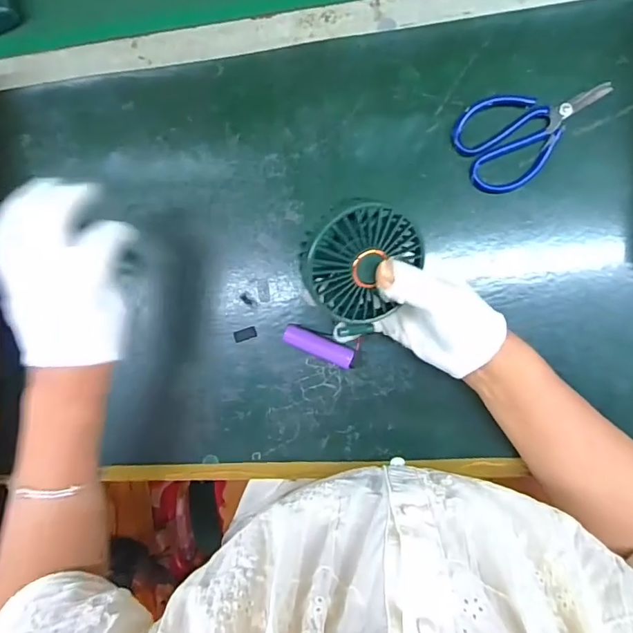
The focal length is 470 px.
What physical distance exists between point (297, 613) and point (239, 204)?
34.0 centimetres

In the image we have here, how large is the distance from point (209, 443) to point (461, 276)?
0.287m

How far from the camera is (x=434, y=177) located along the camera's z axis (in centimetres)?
42.4

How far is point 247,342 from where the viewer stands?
457mm

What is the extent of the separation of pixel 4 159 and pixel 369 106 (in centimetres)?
37.8

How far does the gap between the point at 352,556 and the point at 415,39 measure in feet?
1.372

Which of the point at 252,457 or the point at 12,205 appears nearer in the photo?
the point at 12,205

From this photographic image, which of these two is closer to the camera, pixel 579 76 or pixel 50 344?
pixel 50 344

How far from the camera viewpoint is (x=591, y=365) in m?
0.411

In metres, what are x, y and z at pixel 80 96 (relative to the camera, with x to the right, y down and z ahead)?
(-0.237, -0.221, 0.476)

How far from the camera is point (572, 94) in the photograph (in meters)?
0.401

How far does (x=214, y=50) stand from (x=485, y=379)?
402mm

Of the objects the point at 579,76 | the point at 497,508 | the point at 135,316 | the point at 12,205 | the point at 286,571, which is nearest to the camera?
the point at 286,571

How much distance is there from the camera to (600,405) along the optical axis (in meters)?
0.407

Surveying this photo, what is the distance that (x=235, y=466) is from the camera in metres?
0.454

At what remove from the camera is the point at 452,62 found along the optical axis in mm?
421

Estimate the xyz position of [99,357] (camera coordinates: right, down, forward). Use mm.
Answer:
(-169, 32, 370)

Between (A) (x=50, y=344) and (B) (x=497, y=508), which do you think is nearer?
(B) (x=497, y=508)

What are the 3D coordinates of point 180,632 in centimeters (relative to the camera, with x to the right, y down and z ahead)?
(-7.2, 16.7, 25.0)

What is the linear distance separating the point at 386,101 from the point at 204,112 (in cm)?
17.3

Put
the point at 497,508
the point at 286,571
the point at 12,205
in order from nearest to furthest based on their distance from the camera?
the point at 286,571 → the point at 497,508 → the point at 12,205

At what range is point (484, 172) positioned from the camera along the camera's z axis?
41.7 centimetres

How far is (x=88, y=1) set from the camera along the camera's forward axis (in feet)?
1.713
